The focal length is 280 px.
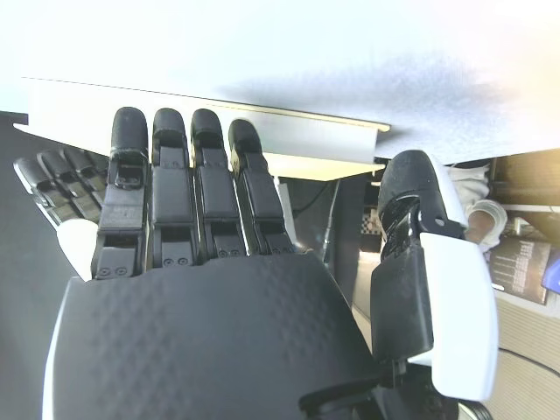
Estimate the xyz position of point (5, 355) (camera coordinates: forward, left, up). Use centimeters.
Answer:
(41.4, 43.9, -20.3)

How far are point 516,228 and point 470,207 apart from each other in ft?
2.593

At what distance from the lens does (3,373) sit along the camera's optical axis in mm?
415

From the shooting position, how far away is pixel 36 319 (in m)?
0.431

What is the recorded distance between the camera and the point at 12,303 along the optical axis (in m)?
0.413

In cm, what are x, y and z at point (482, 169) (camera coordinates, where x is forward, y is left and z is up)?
(104.6, -76.4, 22.2)

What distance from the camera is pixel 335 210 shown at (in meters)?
0.745

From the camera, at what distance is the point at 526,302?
58.16 inches

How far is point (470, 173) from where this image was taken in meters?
1.046

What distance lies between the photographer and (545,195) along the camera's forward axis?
112.0 cm

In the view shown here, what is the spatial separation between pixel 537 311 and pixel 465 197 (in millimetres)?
936

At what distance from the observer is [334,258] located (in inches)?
30.42

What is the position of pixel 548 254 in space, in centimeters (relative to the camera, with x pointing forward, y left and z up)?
(136.4, -135.7, -13.8)

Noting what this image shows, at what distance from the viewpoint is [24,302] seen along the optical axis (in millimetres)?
420
